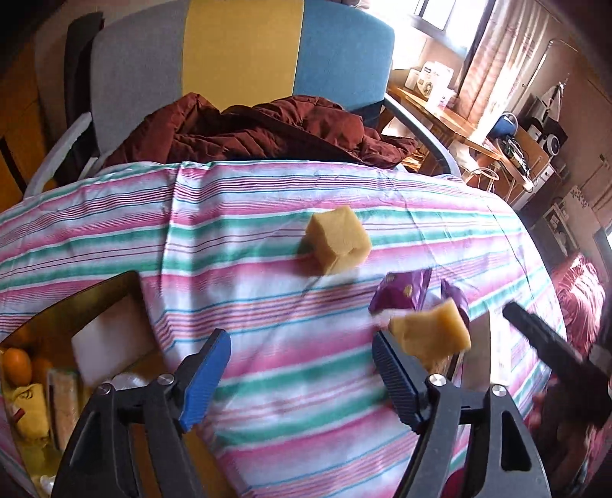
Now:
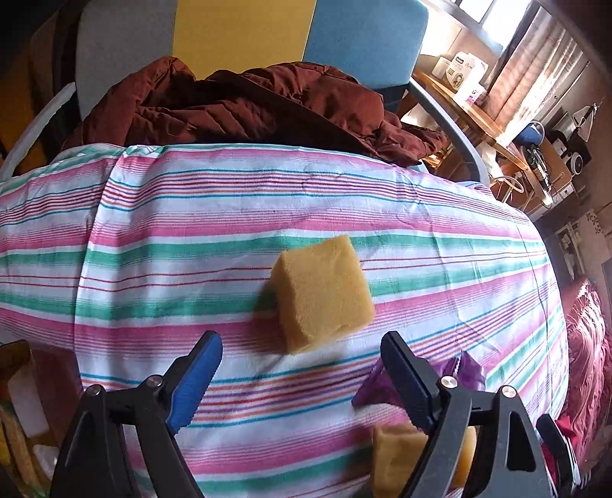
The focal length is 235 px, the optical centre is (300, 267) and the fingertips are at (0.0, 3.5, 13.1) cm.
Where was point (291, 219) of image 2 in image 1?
[311, 202]
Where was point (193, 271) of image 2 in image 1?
[255, 233]
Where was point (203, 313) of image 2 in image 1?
[266, 255]
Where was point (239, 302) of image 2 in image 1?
[288, 248]
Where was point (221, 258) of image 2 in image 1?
[272, 225]
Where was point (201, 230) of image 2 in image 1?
[256, 211]
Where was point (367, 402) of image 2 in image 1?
[378, 308]
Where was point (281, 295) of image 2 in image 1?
[314, 240]
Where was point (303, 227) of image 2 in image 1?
[320, 207]
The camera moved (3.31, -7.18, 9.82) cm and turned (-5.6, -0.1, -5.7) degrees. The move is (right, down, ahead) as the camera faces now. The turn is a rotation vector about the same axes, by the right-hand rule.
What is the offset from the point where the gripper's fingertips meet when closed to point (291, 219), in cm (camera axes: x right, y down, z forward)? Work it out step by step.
In image 1: (311, 202)
Lens distortion: small
Corrected for the turn = (311, 202) rotated by (5.6, 0.1, 5.7) degrees = (320, 178)
Parallax in y = 178 − 219 = -41 px
Pixels from centre = 178 − 267 = -89 px
Depth = (focal length × move down − pixels from centre × move ahead) ÷ parallax = (235 × (-7.18) − (-89) × 9.82) ÷ (-41) = (-1687.3 − (-873.98)) ÷ (-41) = -813.32 ÷ (-41) = 19.8 cm
Right of the camera = (x − centre x) × depth ÷ focal length = (291 − 300) × 19.8 ÷ 235 = -0.8 cm
Down from the camera = (y − centre y) × depth ÷ focal length = (219 − 267) × 19.8 ÷ 235 = -4.0 cm
Offset = (right, down, depth) − fingertips = (-0.8, -4.0, 19.8) − (0.0, 3.5, 13.1) = (-0.8, -7.5, 6.7) cm
If I closed now, would that point be between the fingertips? no
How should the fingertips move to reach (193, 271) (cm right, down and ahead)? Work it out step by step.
In image 1: (255, 233)
Lens distortion: too large to triangulate
Estimated depth ≈ 15.9 cm
Right of the camera ≈ -7.8 cm
Down from the camera ≈ 0.2 cm
Offset = (right, down, depth) − fingertips = (-7.8, 0.2, 15.9) − (0.0, 3.5, 13.1) = (-7.8, -3.3, 2.8) cm
If I closed now, would that point be between the fingertips? no
